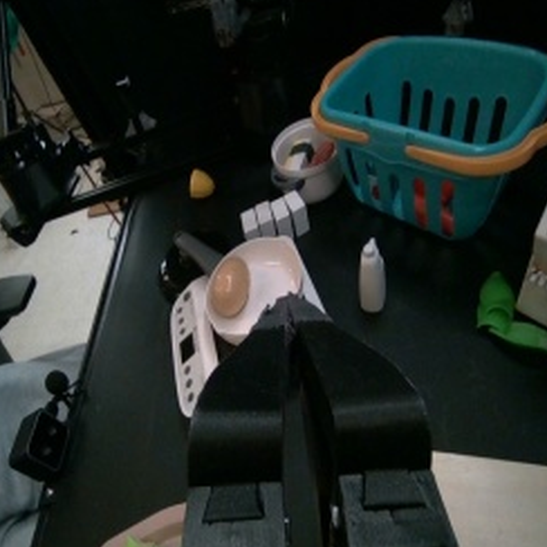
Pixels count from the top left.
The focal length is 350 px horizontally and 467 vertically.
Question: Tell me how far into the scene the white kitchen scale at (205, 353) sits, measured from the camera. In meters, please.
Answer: 0.390 meters.

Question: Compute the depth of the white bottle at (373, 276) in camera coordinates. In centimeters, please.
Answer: 37.9 centimeters.

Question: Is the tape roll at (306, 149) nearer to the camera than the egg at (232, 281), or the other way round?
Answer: The egg.

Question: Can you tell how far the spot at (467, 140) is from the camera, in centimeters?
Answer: 48.8 centimeters.

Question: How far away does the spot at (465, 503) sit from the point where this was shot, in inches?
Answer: 7.7 inches.

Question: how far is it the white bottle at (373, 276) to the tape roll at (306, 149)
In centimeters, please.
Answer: 22.3 centimeters.

